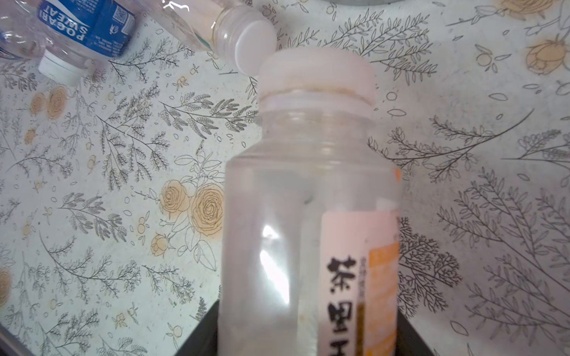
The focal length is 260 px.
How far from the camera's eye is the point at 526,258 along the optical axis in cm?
12.7

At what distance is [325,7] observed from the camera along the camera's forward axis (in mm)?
194

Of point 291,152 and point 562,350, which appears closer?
point 291,152

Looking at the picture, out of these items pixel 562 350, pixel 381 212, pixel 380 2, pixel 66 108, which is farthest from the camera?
pixel 66 108

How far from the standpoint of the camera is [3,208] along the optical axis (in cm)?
34.2

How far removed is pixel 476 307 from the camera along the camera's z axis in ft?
0.44

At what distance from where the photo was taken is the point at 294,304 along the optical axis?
62 millimetres

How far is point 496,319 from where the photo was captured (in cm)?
13.0

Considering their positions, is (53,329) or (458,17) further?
(53,329)

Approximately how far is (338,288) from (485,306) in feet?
0.41

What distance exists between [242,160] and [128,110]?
0.830ft

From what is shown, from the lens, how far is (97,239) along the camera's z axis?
26.5 cm

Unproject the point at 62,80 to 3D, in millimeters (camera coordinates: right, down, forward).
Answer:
(-215, -89, 266)

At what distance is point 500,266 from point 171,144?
0.25 m

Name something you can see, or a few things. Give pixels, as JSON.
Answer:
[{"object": "clear bottle", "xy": [311, 222]}]

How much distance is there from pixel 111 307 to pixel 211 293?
0.11 metres

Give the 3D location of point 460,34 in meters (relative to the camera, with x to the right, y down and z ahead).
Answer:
(0.110, -0.085, 0.152)

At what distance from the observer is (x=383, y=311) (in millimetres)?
65
